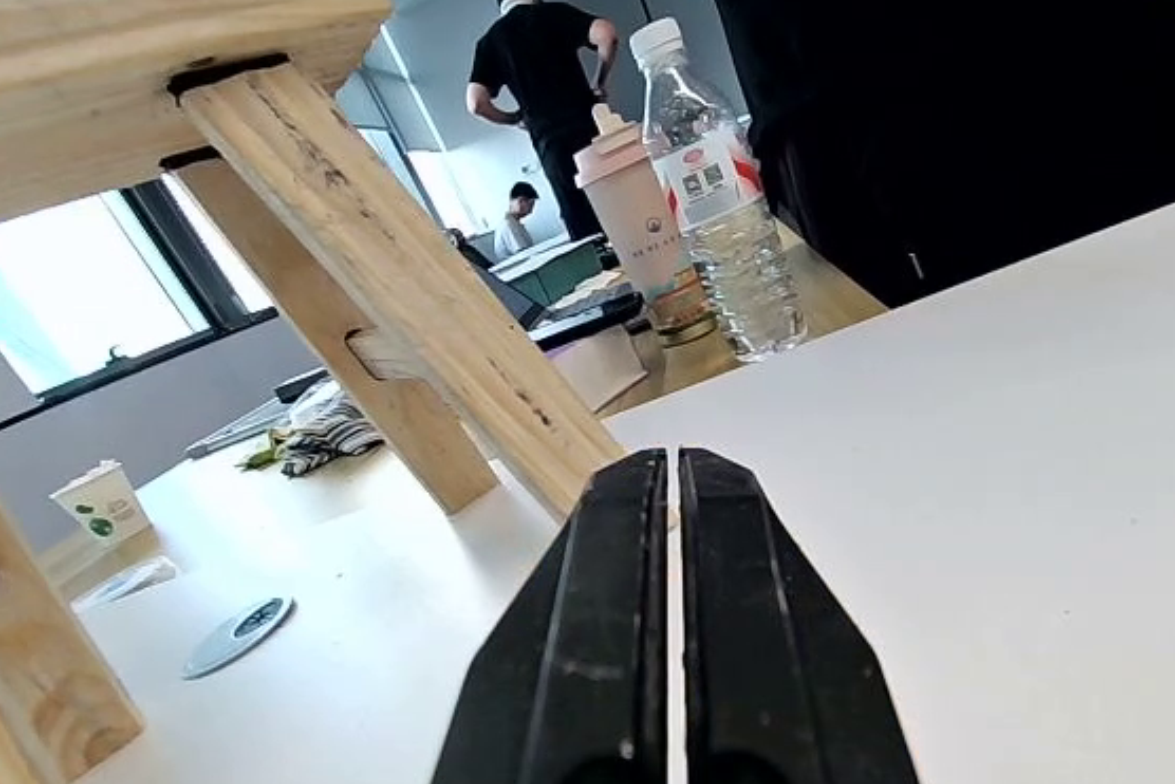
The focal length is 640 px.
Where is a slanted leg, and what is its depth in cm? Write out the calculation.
Location: (406, 299)
Edge pixels: (367, 311), (447, 239)
Apparent span = √((447 - 367)² + (311 - 239)²) = 108 px
Real span ≈ 4.0 cm
Distance from the camera = focal length · real span / apparent span = 640 · 4.0 / 108 = 23.7 cm
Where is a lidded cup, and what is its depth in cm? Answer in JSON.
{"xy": [626, 201], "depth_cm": 55.1}
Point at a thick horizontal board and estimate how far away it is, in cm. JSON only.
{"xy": [163, 34], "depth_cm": 18.3}
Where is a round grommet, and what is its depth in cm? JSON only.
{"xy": [239, 639], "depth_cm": 33.7}
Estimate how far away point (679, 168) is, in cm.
42.4
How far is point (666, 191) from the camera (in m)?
0.439
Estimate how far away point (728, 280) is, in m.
0.448
